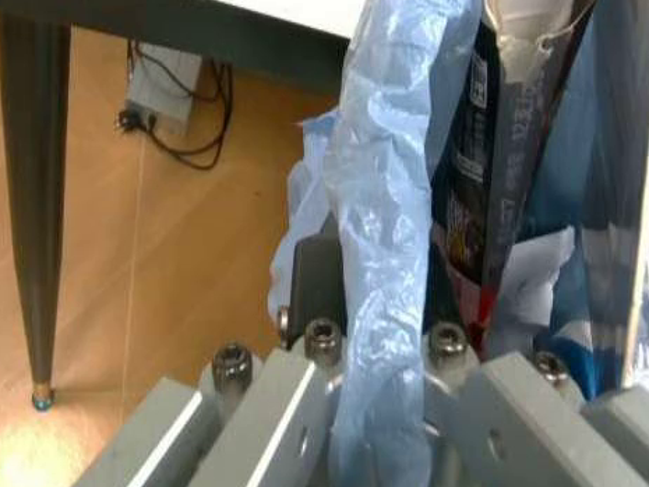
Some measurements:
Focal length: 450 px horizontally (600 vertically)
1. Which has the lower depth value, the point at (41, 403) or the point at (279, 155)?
point at (41, 403)
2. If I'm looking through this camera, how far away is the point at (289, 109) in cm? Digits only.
116
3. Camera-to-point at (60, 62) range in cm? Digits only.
32
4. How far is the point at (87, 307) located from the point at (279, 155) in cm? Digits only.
49
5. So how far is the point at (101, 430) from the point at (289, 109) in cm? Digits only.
69
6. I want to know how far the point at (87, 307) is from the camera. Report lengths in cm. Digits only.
85
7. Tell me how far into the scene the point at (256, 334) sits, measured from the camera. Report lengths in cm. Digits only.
94
